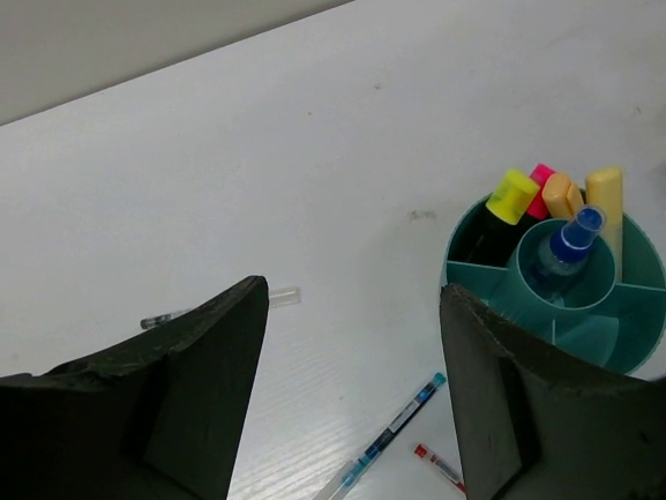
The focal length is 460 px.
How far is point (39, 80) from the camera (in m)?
0.49
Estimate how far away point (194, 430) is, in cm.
9.0
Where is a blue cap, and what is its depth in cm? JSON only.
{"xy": [570, 245], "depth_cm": 27.1}
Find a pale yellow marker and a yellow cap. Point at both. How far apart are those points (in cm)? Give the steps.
Pale yellow marker: at (562, 196), depth ≈ 29.0 cm
Yellow cap: at (516, 191), depth ≈ 31.4 cm
Offset across the image ≈ 2.3 cm
Depth offset = 31.4 - 29.0 = 2.4 cm
Distance = √(offset across the image² + depth offset²) = √(2.3² + 2.4²) = 3.3 cm
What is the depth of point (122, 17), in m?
0.47
